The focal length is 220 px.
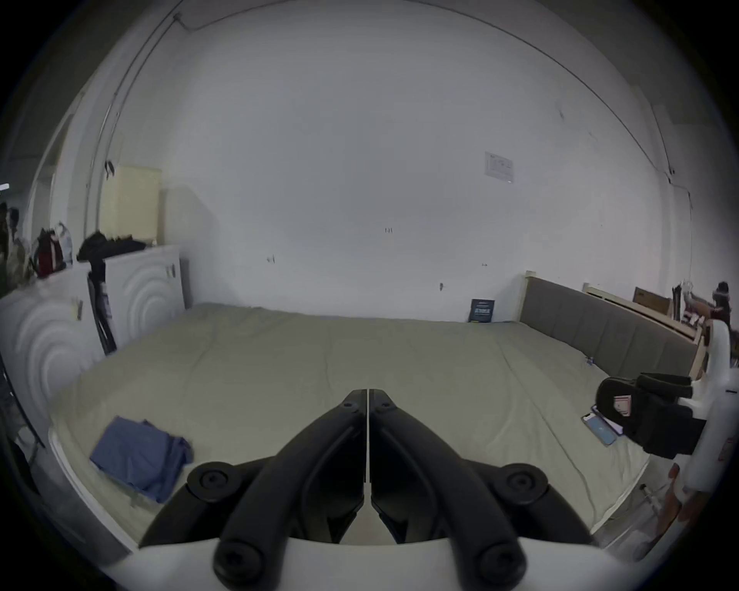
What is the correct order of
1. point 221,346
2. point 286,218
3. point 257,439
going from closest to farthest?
point 257,439
point 221,346
point 286,218

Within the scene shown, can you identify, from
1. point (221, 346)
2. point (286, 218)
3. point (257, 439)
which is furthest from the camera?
point (286, 218)

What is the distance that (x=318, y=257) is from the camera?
3.787 feet

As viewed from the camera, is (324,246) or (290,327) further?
(324,246)

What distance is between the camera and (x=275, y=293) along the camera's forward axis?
3.901ft

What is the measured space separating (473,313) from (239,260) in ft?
4.79

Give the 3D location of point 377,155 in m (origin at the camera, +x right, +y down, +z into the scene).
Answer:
(0.041, -0.764, 1.027)

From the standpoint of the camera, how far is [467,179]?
42.29 inches

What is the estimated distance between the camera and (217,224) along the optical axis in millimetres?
1068

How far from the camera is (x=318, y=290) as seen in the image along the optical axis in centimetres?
119.6

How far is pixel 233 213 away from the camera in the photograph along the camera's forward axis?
1.06 metres

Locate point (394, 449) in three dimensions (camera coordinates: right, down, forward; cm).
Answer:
(0.8, 5.3, 6.3)

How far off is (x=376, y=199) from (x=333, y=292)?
1.842 feet

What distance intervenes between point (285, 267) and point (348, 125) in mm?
885

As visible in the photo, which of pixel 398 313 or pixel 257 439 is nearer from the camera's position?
pixel 257 439

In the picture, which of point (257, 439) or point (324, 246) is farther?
point (324, 246)

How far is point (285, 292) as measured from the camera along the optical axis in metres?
1.19

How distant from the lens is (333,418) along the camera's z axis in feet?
0.26

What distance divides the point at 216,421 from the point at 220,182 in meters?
1.28

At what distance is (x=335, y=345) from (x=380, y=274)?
533 mm

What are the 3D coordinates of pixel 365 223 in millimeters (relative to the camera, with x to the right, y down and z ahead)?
(-25, -387, 1123)

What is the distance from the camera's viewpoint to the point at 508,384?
59.6 centimetres

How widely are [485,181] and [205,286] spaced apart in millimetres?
1862
